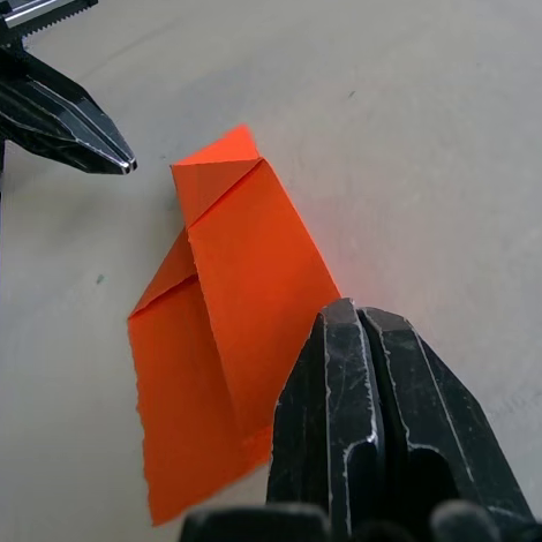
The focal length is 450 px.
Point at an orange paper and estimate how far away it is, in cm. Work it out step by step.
Pixel: (221, 320)
Edges: (174, 516), (273, 170)
Span in pixels = √((273 − 174)² + (516 − 170)²) = 360 px
True span ≈ 10.1 cm
Distance from the camera = focal length × true span / span in pixels = 450 × 10.1 / 360 = 12.6 cm
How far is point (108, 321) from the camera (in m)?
0.16
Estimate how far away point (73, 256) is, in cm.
18.8
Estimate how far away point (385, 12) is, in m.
0.21
